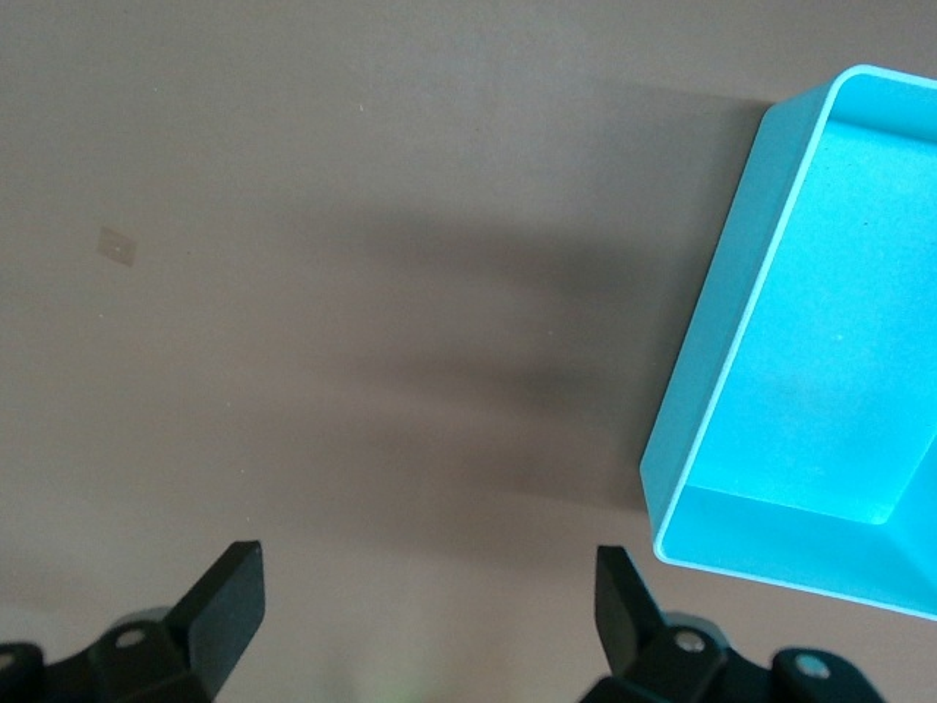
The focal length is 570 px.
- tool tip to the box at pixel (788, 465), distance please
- 16.4 in
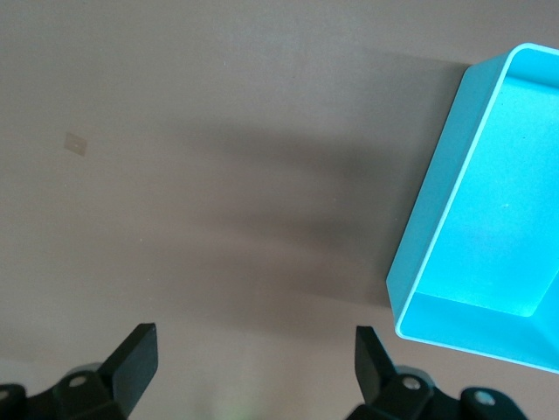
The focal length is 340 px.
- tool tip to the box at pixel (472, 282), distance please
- 16.6 in
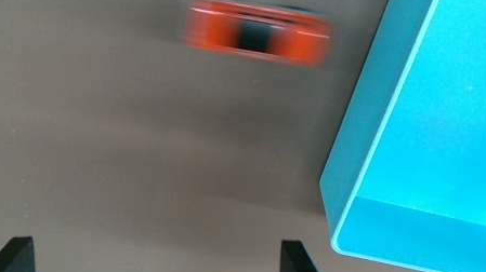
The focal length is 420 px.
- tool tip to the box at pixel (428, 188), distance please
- 16.6 in
